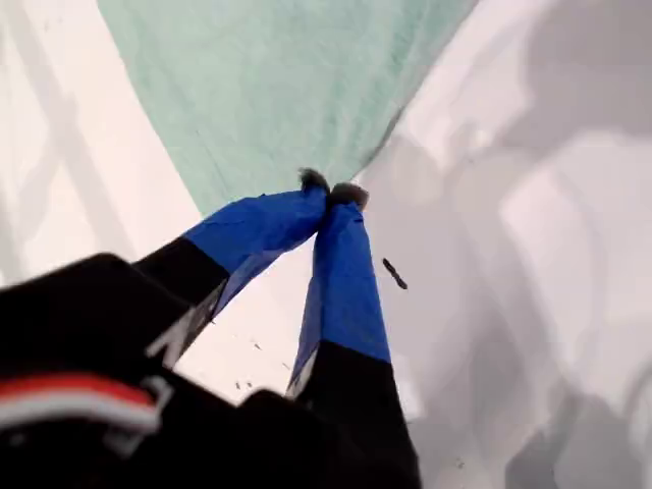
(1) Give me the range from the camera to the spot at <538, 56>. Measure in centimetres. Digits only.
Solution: 18.0
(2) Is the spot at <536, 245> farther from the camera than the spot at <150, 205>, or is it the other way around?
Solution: spot at <150, 205>
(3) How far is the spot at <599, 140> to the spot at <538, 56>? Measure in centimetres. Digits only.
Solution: 3.7
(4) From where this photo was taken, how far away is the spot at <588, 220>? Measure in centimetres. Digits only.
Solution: 17.2
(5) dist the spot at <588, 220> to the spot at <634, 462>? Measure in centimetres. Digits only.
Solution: 8.1
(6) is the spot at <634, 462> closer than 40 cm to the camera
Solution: yes
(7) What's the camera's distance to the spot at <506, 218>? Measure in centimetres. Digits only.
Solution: 18.9
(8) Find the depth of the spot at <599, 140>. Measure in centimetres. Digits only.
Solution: 16.9
